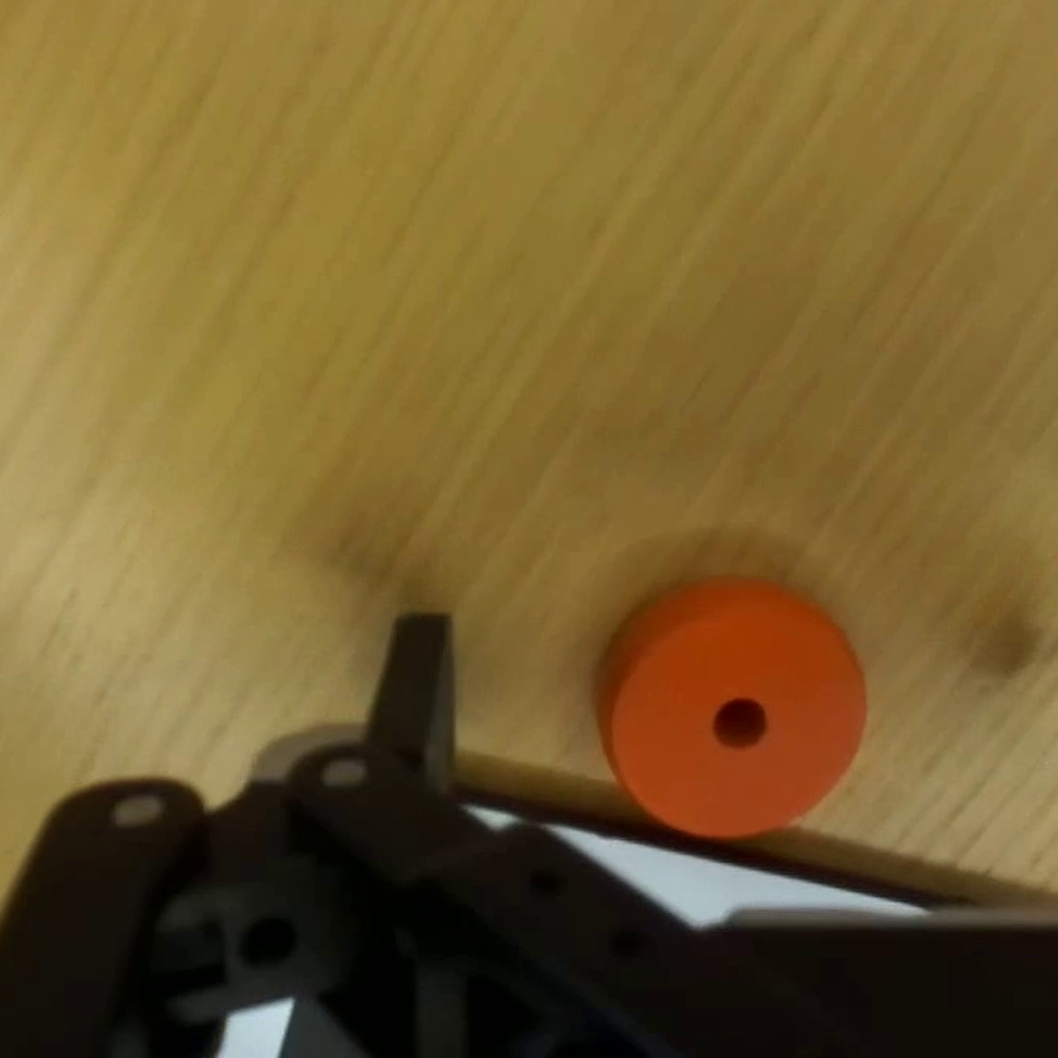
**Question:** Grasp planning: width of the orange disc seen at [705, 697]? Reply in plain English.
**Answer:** 37 mm wide.

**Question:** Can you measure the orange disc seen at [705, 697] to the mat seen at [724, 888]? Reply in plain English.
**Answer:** Best guess: 34 mm.

